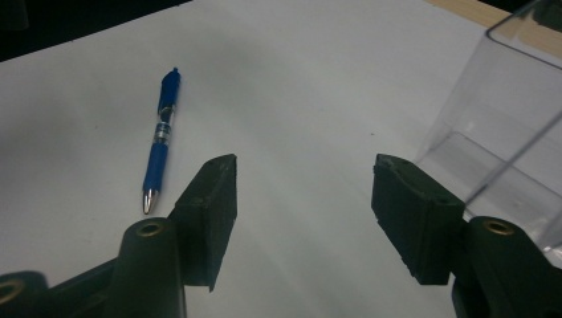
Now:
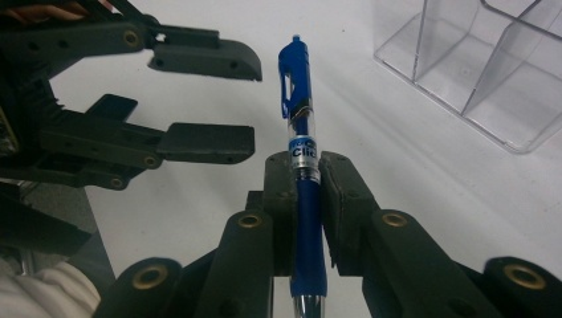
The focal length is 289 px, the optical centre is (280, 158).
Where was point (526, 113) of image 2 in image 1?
out of view
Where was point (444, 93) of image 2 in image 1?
hidden
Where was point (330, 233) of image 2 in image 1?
on the gripper
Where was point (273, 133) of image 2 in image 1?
[295, 248]
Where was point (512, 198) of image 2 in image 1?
out of view
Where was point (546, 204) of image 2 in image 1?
out of view
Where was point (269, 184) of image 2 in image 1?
on the gripper
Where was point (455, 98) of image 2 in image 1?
hidden
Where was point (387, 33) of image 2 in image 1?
[422, 146]
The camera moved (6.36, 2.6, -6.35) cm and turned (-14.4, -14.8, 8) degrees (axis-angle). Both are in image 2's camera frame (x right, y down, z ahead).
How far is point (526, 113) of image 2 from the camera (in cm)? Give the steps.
In image 1: out of view, so can't triangulate
Estimated depth ≈ 18.1 cm
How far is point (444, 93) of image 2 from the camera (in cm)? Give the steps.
In image 1: hidden, so can't triangulate
Estimated depth ≈ 20.2 cm
